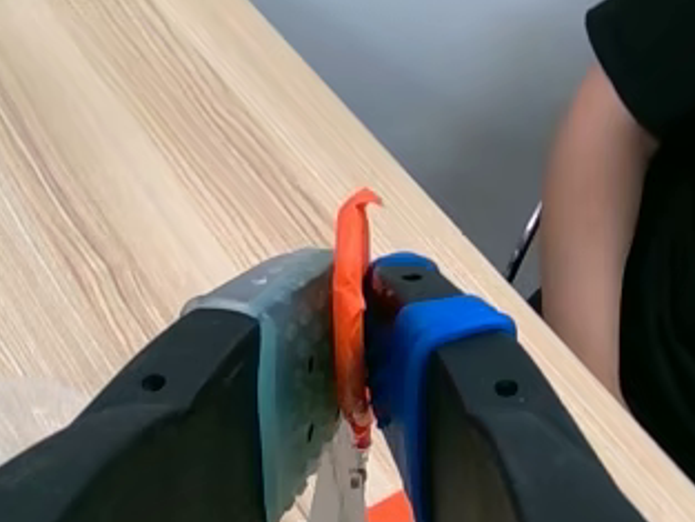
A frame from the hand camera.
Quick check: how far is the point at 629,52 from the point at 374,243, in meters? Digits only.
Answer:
0.274
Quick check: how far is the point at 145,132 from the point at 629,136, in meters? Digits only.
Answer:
0.377
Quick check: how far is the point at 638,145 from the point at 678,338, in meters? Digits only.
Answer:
0.162
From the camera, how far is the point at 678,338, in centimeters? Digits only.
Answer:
65.8
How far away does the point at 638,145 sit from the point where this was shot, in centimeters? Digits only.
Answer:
69.7
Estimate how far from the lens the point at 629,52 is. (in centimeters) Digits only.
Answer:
66.6
